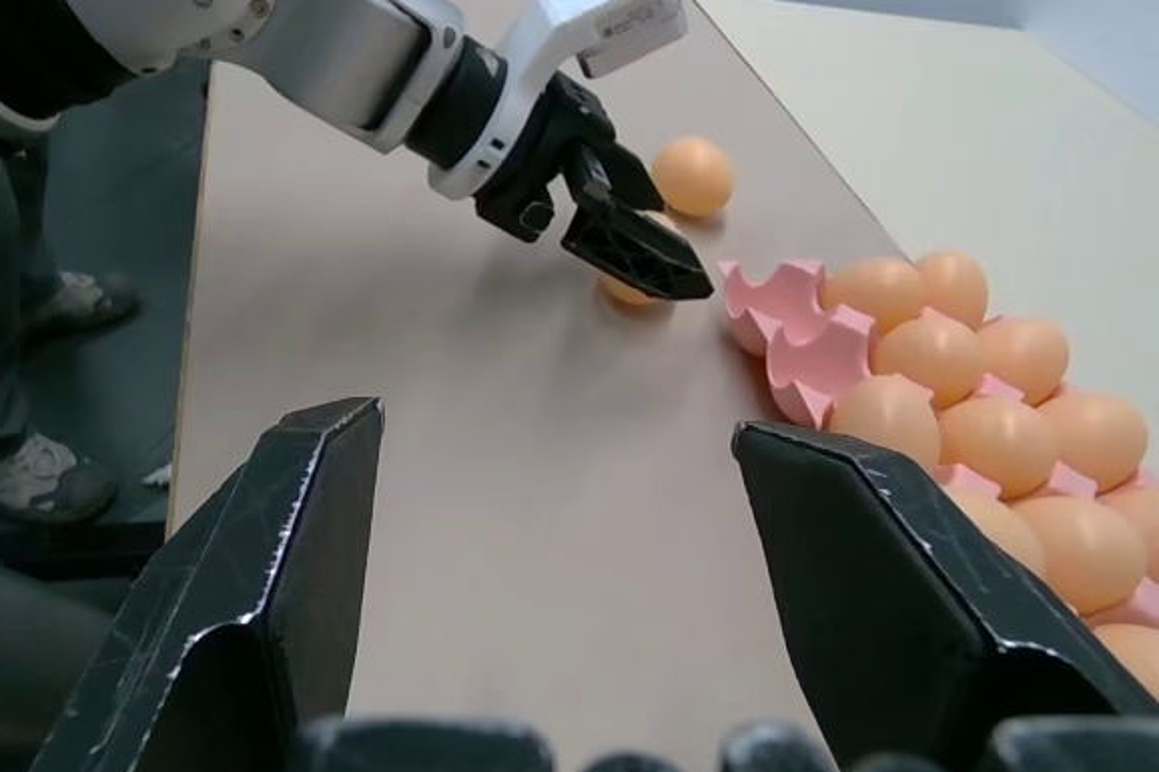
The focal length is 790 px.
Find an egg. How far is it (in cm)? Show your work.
Location: (1093, 554)
Edges: (1065, 497), (1113, 605)
Apparent size = √((1113 - 1065)² + (605 - 497)²) = 118 px
True size ≈ 3.6 cm
Distance from the camera = focal length × true size / apparent size = 790 × 3.6 / 118 = 24.1 cm
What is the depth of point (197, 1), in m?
0.243
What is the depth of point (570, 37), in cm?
28.7
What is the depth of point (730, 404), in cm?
34.0
